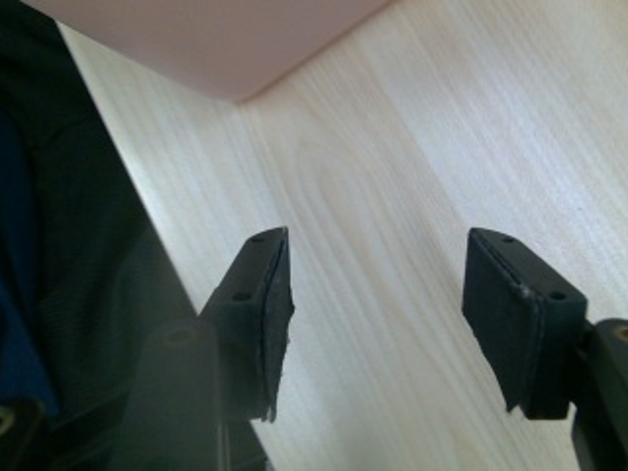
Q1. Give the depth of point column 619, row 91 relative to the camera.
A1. About 13.2 centimetres

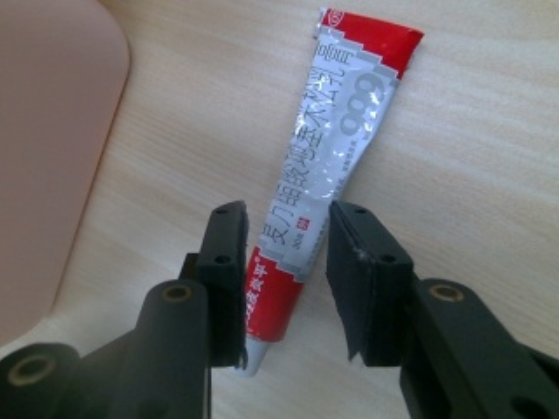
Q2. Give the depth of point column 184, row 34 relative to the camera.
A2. About 14.2 centimetres

